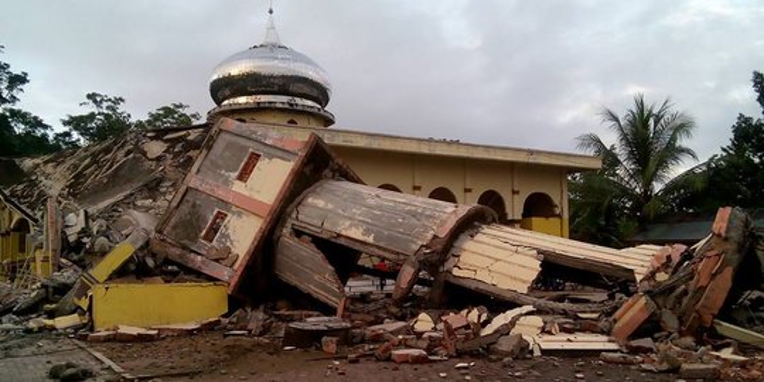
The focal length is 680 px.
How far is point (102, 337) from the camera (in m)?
7.971
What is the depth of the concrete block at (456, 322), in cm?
739.1
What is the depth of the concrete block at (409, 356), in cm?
633.6
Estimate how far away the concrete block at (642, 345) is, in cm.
658.2
